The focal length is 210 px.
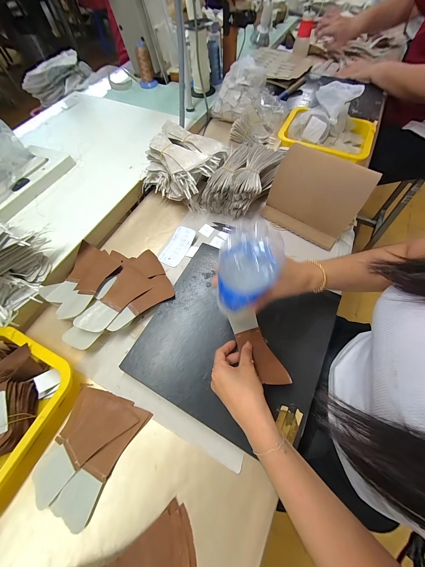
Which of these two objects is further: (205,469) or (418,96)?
(418,96)

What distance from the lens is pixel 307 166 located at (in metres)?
0.45

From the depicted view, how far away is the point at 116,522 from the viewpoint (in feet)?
0.97

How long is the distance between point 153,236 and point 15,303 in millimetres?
306

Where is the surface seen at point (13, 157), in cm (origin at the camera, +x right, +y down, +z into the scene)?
(-53.7, -33.9, 56.3)

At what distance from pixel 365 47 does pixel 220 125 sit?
82.7cm

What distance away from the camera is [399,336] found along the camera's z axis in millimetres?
208

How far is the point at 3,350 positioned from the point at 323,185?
692 millimetres

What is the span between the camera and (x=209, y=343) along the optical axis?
0.38m

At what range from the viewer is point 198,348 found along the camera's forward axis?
1.219ft

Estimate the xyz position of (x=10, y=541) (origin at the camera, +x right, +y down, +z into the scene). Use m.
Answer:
(-0.276, 0.353, 0.286)

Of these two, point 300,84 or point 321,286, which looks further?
point 300,84

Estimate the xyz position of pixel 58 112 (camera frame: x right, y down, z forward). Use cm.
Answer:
(-53.4, -59.1, 72.5)

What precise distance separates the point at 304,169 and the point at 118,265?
0.45m

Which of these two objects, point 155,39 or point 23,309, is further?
point 155,39

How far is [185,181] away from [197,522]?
0.60m

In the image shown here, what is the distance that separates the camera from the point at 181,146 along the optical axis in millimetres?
509

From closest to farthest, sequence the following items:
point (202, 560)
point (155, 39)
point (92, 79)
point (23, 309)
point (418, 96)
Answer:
point (202, 560) < point (23, 309) < point (418, 96) < point (155, 39) < point (92, 79)

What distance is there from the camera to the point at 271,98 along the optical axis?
2.230ft

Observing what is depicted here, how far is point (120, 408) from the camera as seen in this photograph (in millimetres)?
349

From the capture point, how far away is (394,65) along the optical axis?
691 mm

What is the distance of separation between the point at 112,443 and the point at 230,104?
0.92 meters

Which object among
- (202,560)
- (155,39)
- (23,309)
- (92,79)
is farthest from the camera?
(92,79)
